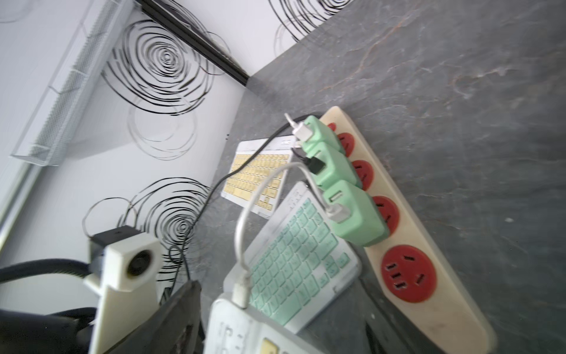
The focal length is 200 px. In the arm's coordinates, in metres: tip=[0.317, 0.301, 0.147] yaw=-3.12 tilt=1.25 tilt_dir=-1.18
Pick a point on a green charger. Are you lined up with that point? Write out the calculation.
Green charger: at (364, 230)
Going straight down, the gripper lands at: (395, 307)
Gap right in the picture ≈ 0.018 m (measured parallel to the ground, though from here the point appears left of the landing spot)
Gap up in the picture ≈ 0.041 m
Picture right, in the arm's axes = (cos(yaw), sin(yaw)) = (cos(-3.12), sin(-3.12)) = (-1.000, -0.022)
Picture up, in the arm's axes = (-sin(yaw), cos(yaw)) = (0.022, -1.000)
Move = gap right × picture right + gap up × picture up = 0.018 × (-1.000, -0.022) + 0.041 × (0.022, -1.000) = (-0.017, -0.041) m
Target = tip + move = (0.317, 0.301) + (-0.017, -0.041) = (0.300, 0.260) m
Distance to move = √((-0.017)² + (-0.041)²) = 0.044 m
Lined up (within 0.02 m)? 0.044 ≥ 0.02, so no
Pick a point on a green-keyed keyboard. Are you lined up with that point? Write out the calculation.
Green-keyed keyboard: at (305, 264)
Going straight down, the gripper lands at: (395, 307)
Gap right in the picture ≈ -0.093 m
Gap up in the picture ≈ 0.047 m
Picture right, in the arm's axes = (cos(yaw), sin(yaw)) = (cos(-3.12), sin(-3.12)) = (-1.000, -0.022)
Picture up, in the arm's axes = (-sin(yaw), cos(yaw)) = (0.022, -1.000)
Move = gap right × picture right + gap up × picture up = -0.093 × (-1.000, -0.022) + 0.047 × (0.022, -1.000) = (0.094, -0.045) m
Target = tip + move = (0.317, 0.301) + (0.094, -0.045) = (0.411, 0.256) m
Distance to move = √(0.094² + (-0.045)²) = 0.104 m
Lined up (within 0.02 m)? 0.104 ≥ 0.02, so no
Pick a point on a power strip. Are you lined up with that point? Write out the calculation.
Power strip: at (421, 285)
Going straight down, the gripper lands at: (395, 307)
Gap right in the picture ≈ 0.032 m
Gap up in the picture ≈ 0.009 m
Picture right, in the arm's axes = (cos(yaw), sin(yaw)) = (cos(-3.12), sin(-3.12)) = (-1.000, -0.022)
Picture up, in the arm's axes = (-sin(yaw), cos(yaw)) = (0.022, -1.000)
Move = gap right × picture right + gap up × picture up = 0.032 × (-1.000, -0.022) + 0.009 × (0.022, -1.000) = (-0.032, -0.010) m
Target = tip + move = (0.317, 0.301) + (-0.032, -0.010) = (0.285, 0.291) m
Distance to move = √((-0.032)² + (-0.010)²) = 0.034 m
Lined up (within 0.02 m)? 0.034 ≥ 0.02, so no
